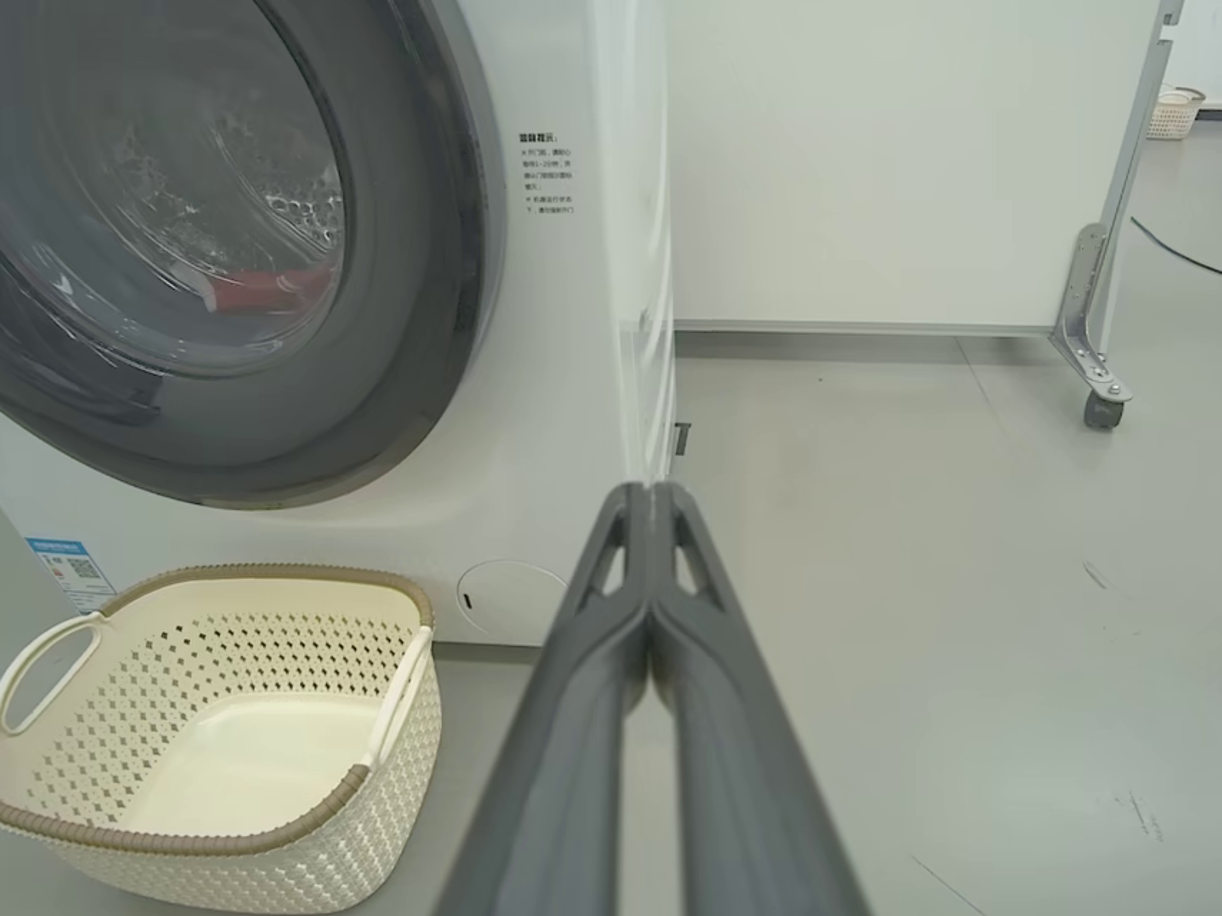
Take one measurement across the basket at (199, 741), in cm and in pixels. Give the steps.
Actual size ≈ 24.3 cm
Edges: (186, 903), (214, 567)
Apparent size = sqrt((214 - 186)^2 + (903 - 567)^2) = 337 px
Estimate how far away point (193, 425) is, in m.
0.487
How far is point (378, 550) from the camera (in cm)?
57.8
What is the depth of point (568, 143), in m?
0.379
